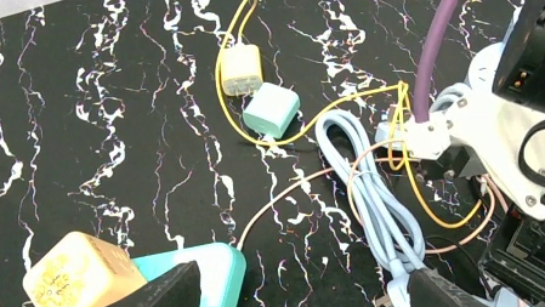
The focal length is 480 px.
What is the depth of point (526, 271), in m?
0.23
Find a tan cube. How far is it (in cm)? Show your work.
Position in the image: (86, 272)
Edges: (34, 305), (122, 249)
Size in the image = sqrt((122 - 34)^2 + (305 - 249)^2) = 104 px
Physical size: about 7.3 cm
Distance = focal length * physical size / size in the image = 480 * 7.3 / 104 = 33.7 cm
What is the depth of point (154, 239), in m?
0.44
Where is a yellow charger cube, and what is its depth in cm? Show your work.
Position in the image: (240, 72)
Edges: (238, 44), (243, 93)
Size in the image = sqrt((243 - 238)^2 + (93 - 44)^2) = 49 px
Physical size: about 5.2 cm
Distance = focal length * physical size / size in the image = 480 * 5.2 / 49 = 50.9 cm
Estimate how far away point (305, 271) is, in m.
0.41
